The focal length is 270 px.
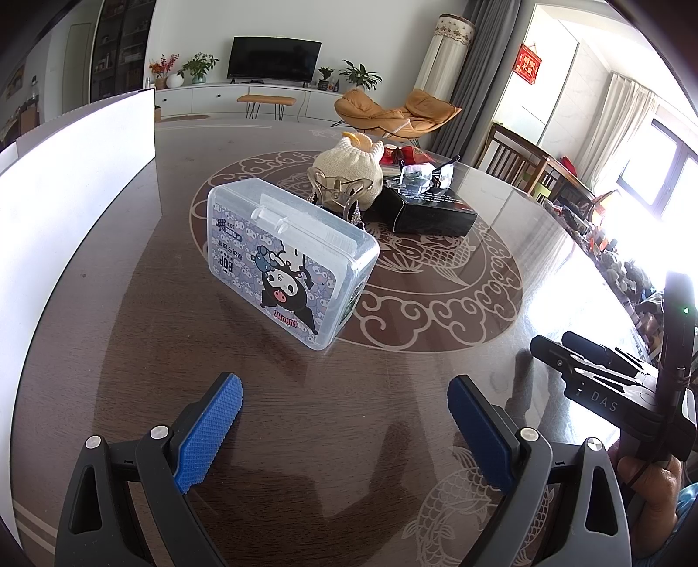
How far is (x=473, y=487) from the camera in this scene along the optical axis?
10.5cm

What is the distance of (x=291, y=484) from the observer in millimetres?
93

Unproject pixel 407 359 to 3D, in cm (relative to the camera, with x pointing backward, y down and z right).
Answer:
(-15.0, 3.3, 3.8)

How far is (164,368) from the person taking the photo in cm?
11.0

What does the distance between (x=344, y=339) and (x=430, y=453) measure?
78mm

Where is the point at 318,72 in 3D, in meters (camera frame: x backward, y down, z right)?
(-1.908, -2.272, -0.234)

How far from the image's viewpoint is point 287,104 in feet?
5.59

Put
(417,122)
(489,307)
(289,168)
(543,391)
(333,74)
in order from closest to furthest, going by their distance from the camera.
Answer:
1. (543,391)
2. (489,307)
3. (289,168)
4. (417,122)
5. (333,74)

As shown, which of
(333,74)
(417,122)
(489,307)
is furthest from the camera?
(333,74)

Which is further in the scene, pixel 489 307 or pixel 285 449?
pixel 489 307

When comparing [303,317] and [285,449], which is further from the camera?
[303,317]

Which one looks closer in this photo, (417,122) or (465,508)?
(465,508)

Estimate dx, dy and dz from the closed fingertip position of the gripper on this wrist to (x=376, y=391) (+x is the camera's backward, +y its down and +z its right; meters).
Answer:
(-0.002, 0.010, 0.018)

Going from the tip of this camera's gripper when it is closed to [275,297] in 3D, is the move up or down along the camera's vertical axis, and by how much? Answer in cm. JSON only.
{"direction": "up", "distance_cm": 3.8}

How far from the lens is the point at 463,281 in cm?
21.6

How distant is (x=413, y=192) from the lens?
23.3 centimetres

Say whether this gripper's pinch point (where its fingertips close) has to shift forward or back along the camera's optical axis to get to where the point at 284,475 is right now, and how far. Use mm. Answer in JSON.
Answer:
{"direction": "back", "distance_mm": 35}

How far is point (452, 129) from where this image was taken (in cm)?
201.5

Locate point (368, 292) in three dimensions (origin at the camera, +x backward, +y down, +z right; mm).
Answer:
(-178, -8, 18)

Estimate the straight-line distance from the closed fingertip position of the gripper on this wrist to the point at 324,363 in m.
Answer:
0.01

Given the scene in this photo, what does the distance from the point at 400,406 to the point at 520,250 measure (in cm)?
31.0

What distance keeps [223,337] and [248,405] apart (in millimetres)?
39

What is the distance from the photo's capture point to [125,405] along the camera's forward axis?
9.0 cm

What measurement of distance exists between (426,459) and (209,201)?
0.554ft

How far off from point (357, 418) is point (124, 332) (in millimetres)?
134

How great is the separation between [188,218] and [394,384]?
19.6 centimetres

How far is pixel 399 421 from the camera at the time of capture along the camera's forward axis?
124 millimetres
